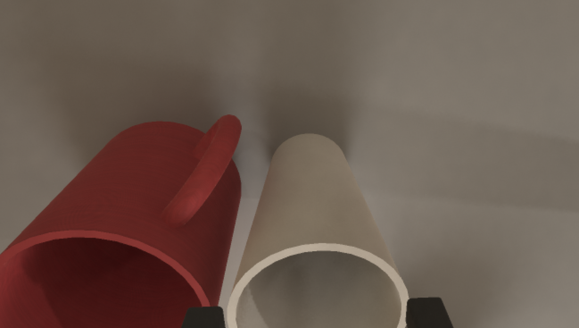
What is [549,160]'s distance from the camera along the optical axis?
0.802ft

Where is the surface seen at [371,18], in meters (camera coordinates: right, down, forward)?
(0.043, -0.075, 0.207)

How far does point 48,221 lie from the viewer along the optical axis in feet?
0.51

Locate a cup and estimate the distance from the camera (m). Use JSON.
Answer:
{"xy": [320, 283], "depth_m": 0.199}

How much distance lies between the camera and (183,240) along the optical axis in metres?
0.16

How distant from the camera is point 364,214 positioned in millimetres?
165

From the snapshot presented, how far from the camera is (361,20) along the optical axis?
20.8 cm

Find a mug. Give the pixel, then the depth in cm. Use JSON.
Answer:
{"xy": [112, 278], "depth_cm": 23.3}

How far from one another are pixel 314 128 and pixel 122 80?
0.11 meters

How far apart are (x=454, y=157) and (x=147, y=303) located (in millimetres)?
191

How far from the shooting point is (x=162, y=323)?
0.21 metres

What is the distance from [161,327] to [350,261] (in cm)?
9.7

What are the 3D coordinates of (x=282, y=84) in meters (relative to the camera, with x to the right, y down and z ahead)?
(-0.004, -0.043, 0.224)

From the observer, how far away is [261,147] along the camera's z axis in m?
0.24

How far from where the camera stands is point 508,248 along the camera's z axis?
0.28 m
